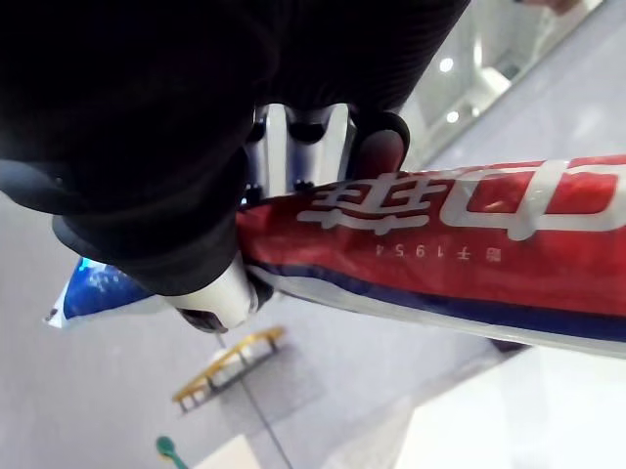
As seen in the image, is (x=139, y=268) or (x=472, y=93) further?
(x=472, y=93)

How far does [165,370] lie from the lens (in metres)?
0.88

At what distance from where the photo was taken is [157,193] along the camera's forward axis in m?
0.05

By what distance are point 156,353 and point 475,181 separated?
3.286ft

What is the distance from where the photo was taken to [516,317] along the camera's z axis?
0.202 ft

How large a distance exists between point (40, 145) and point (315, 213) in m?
0.07

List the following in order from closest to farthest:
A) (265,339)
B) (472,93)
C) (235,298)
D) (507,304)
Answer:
(507,304) < (235,298) < (472,93) < (265,339)

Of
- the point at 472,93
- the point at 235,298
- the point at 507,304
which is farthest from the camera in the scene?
the point at 472,93

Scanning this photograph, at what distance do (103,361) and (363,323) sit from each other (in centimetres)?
84.7

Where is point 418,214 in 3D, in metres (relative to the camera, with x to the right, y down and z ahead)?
(0.030, -0.008, 0.078)

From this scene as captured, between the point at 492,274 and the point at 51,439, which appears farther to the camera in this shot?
the point at 51,439

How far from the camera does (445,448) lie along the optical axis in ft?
1.17

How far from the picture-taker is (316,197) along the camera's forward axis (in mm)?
99

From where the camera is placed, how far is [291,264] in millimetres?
97

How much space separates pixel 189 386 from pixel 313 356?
427 mm

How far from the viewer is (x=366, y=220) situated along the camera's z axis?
85 millimetres

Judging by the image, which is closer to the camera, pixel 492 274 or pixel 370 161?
pixel 492 274

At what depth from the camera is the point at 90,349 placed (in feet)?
3.04

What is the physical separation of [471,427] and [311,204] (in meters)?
0.42

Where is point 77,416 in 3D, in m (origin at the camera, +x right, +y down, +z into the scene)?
(-0.728, 0.551, 0.931)

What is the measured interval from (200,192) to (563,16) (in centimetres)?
66.5

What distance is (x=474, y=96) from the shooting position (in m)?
0.51

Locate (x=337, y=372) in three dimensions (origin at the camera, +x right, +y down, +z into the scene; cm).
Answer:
(6.7, 26.5, 60.8)
